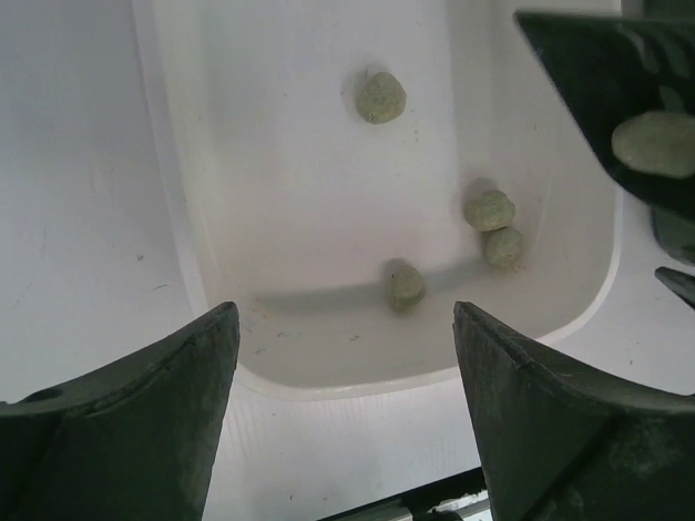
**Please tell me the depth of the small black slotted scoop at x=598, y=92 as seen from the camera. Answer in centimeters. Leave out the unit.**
15.8

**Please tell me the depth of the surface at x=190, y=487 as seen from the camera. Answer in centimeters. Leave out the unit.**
10.4

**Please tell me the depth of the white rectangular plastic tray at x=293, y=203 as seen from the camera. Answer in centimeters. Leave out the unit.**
29.4

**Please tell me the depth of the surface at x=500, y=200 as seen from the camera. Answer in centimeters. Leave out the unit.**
32.0

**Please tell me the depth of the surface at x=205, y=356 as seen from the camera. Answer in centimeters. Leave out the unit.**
11.5

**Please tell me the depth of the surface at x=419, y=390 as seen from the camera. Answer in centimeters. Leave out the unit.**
34.1

